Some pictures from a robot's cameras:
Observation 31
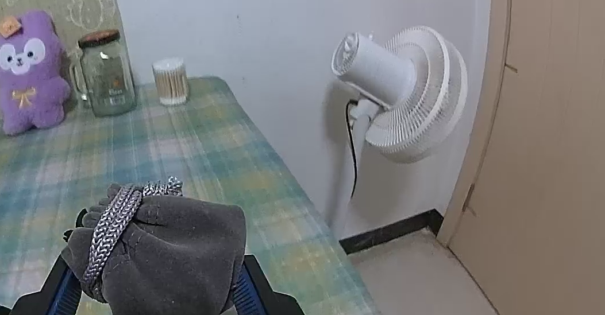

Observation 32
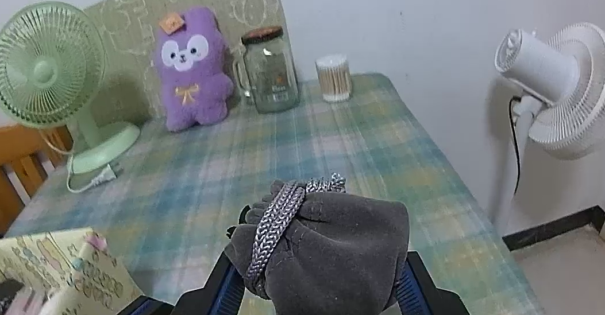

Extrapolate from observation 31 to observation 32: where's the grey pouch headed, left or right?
right

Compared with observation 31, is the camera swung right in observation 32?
no

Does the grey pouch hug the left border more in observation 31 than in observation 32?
yes

